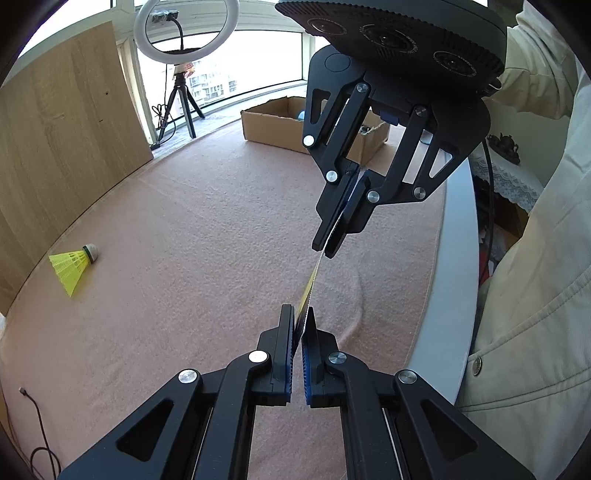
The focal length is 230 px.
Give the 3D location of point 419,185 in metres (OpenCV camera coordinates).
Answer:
(0.069, -0.037, 0.110)

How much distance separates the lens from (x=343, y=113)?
112mm

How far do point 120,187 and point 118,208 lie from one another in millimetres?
89

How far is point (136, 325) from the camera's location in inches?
6.84

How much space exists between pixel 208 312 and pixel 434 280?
8.78 inches

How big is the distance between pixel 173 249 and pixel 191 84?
652 millimetres

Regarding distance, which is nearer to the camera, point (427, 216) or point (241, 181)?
point (427, 216)

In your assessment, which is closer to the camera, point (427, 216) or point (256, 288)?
point (256, 288)

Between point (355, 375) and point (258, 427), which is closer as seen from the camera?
point (355, 375)

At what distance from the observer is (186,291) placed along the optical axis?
0.201m

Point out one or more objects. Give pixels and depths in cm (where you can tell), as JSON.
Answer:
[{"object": "open cardboard box", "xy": [269, 122], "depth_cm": 35.4}, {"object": "thin yellow strip", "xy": [309, 286]}, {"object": "pink tablecloth", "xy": [207, 236], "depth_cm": 24.7}, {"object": "ring light", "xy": [181, 33]}, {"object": "yellow shuttlecock", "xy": [72, 264]}]

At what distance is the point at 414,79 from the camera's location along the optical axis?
7.7 centimetres

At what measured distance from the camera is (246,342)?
0.170 m

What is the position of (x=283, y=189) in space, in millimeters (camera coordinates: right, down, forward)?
(-18, -84, 299)

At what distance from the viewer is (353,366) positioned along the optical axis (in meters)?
0.072

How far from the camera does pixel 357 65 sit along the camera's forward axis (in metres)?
0.091

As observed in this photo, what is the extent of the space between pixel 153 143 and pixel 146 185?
256mm

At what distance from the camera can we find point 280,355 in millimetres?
80
